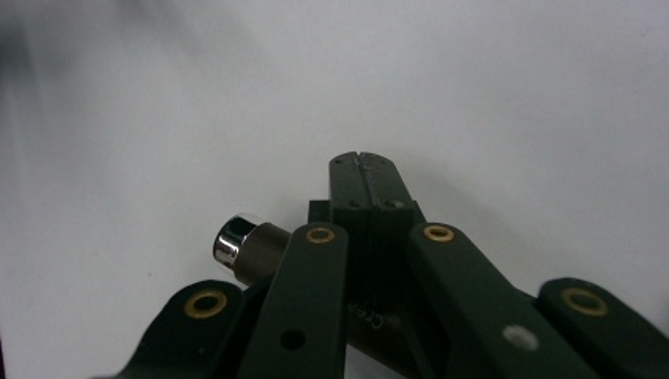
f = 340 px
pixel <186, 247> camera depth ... 12.5 centimeters
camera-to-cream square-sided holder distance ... no cream square-sided holder in this image
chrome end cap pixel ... <235, 239>
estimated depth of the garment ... no garment in this image
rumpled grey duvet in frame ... no
